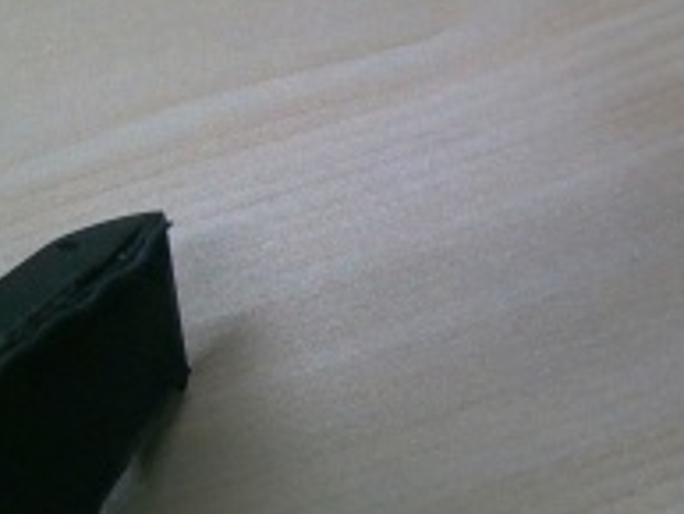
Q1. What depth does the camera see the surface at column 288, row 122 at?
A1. Approximately 120 mm.

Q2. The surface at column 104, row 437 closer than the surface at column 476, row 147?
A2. Yes.

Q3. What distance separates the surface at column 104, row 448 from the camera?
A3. Approximately 81 mm.

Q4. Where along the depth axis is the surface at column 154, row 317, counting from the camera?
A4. Approximately 87 mm.

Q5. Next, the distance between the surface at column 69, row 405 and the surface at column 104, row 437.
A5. Approximately 7 mm.

